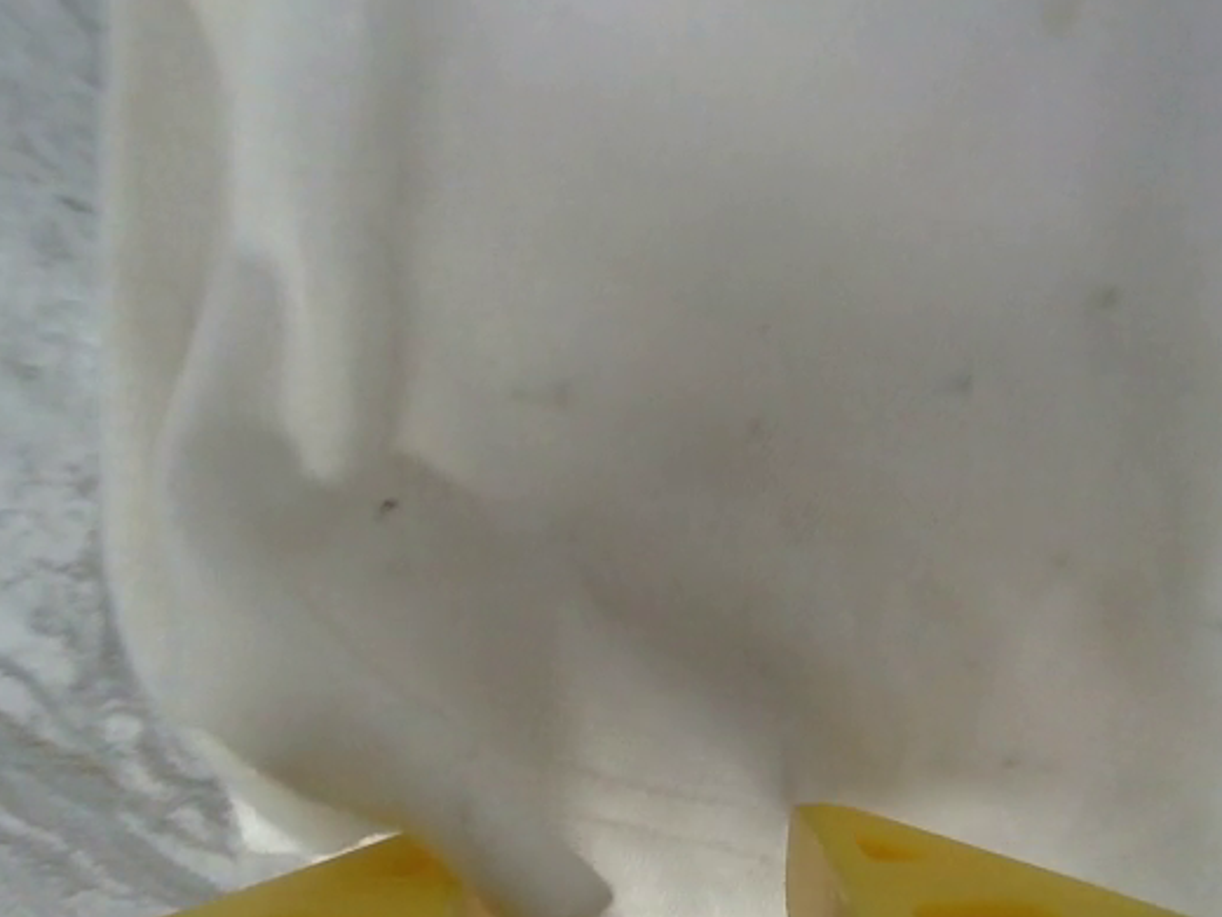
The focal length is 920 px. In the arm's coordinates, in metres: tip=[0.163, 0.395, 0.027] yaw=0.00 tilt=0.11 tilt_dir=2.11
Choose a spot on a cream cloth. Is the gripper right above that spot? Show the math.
Cream cloth: pixel (702, 388)
Where the gripper would land: (648, 796)
Error right in the picture ≈ 0.006 m
Error up in the picture ≈ 0.046 m
Picture right, in the arm's axes = (cos(yaw), sin(yaw)) = (cos(0.00), sin(0.00)) = (1.000, 0.000)
Picture up, in the arm's axes = (-sin(yaw), cos(yaw)) = (0.000, 1.000)
Move = error right × picture right + error up × picture up = 0.006 × (1.000, 0.000) + 0.046 × (0.000, 1.000) = (0.006, 0.046) m
Target = tip + move = (0.163, 0.395) + (0.006, 0.046) = (0.169, 0.441) m
Distance to move = √(0.006² + 0.046²) = 0.046 m
Lined up (within 0.02 m)? 0.046 ≥ 0.02, so no
